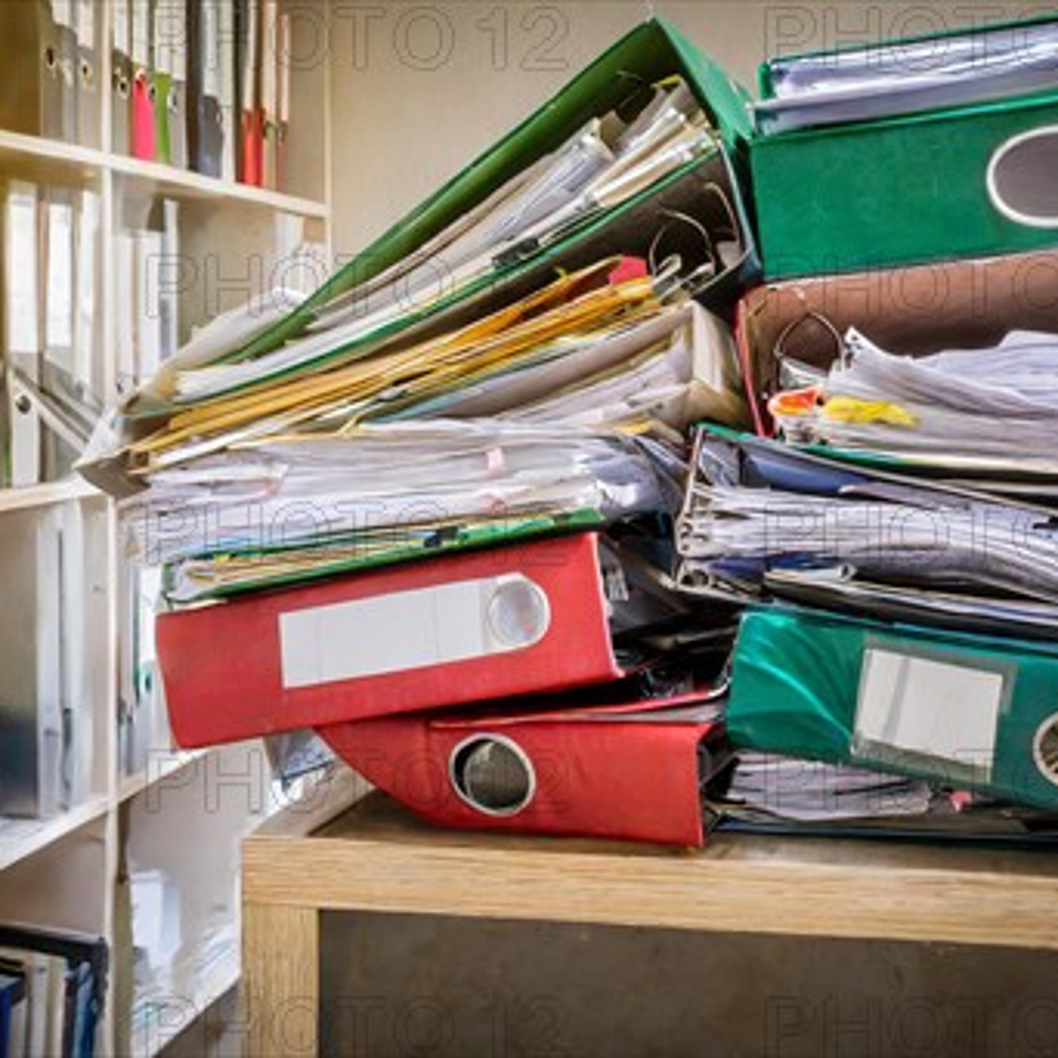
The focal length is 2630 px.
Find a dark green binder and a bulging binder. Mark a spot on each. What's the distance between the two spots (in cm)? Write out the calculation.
Dark green binder: pixel (539, 143), depth ≈ 126.3 cm
Bulging binder: pixel (400, 638), depth ≈ 119.2 cm
Difference across the image ≈ 24.3 cm
Depth difference = 126.3 − 119.2 = 7.1 cm
Total distance = √(difference across the image² + depth difference²) = √(24.3² + 7.1²) = 25.3 cm
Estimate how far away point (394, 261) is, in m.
1.263
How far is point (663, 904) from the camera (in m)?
1.153
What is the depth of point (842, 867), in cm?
114.4
